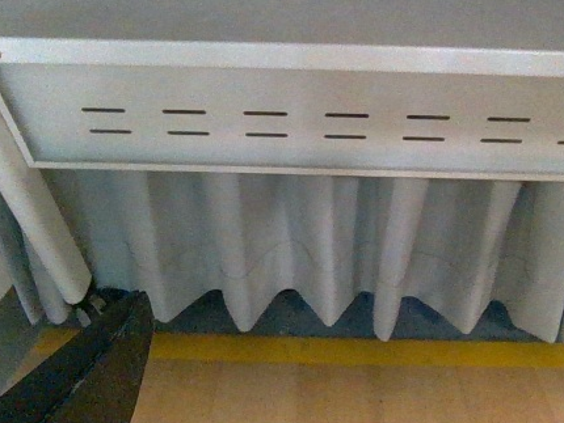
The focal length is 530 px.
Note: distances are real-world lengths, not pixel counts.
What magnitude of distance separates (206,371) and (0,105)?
1.514 feet

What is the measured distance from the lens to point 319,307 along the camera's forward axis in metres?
0.815

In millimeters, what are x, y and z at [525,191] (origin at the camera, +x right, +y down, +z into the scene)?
(338, -27, 709)

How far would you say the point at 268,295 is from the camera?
2.723 ft

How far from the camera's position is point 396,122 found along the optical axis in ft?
1.699

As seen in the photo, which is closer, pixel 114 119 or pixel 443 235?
pixel 114 119

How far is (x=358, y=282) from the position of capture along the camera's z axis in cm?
82.4

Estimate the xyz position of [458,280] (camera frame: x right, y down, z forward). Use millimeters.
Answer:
(270, 106, 794)

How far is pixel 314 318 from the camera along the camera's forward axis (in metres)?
0.849

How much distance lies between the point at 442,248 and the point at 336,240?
0.581 feet

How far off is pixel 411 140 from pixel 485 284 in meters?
0.338

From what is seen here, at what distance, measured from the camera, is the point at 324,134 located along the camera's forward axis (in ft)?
1.760

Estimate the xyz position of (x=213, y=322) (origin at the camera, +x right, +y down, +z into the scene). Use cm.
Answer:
(-10.8, 17.6, 84.5)

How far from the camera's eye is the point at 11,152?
1.823ft

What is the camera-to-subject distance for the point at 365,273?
806mm

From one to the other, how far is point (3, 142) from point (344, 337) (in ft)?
1.784

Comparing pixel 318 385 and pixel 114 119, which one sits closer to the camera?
pixel 114 119

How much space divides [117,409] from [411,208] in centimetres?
66.4

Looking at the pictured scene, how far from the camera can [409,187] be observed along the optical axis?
659mm

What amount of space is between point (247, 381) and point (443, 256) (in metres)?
0.351

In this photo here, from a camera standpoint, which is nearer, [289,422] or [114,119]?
[114,119]
